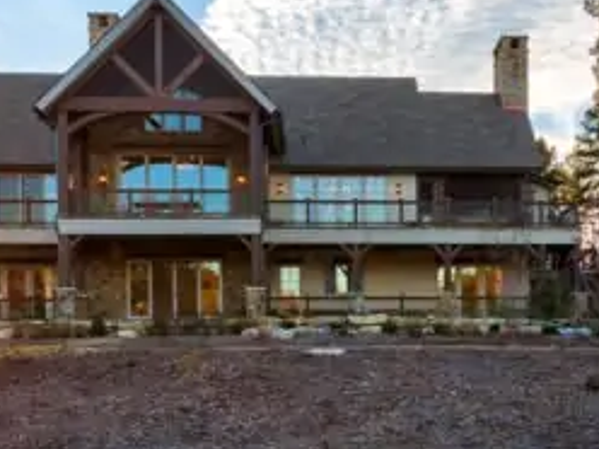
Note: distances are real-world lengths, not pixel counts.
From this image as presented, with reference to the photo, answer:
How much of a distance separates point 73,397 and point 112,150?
46.0ft

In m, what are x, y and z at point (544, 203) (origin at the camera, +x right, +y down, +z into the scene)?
(6.50, -0.55, 25.96)

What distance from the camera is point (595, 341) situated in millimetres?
18369

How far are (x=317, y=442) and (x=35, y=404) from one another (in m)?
4.43

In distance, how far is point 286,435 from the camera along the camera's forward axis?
41.0 ft

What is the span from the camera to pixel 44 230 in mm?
26079

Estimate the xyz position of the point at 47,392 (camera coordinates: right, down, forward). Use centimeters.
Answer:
(-352, 242, 1489)

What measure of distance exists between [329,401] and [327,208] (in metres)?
13.7

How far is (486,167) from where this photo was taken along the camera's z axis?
27809 millimetres

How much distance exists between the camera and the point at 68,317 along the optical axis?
23.1 metres

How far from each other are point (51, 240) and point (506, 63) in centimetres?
1488

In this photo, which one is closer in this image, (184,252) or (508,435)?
(508,435)

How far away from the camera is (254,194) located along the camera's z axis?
2514cm

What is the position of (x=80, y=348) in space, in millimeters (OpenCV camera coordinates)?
(-3617, 2138, 17657)

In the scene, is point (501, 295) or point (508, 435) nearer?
point (508, 435)

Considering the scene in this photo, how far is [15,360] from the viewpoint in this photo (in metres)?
16.7

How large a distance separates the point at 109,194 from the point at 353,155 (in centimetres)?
682

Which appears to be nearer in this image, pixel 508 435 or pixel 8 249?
pixel 508 435

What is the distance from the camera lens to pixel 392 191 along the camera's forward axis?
2797 cm

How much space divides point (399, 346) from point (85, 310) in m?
10.8

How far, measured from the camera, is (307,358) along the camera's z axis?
16.3 meters
